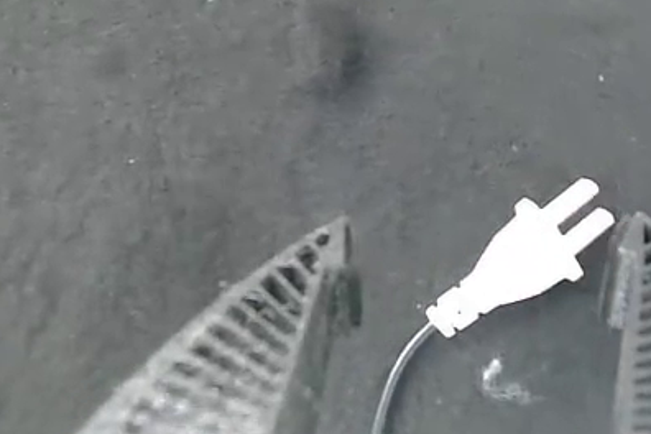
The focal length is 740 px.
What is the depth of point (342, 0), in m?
0.23
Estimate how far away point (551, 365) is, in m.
0.19
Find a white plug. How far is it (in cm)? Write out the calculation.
Pixel: (528, 255)
Edge pixels: (503, 227), (534, 296)
Span in the image = sqrt((534 - 503)**2 + (296 - 227)**2) = 76 px
Physical span ~ 2.0 cm
Distance = focal length * physical span / span in the image = 740 * 2.0 / 76 = 19.5 cm
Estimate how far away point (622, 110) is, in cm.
21.2
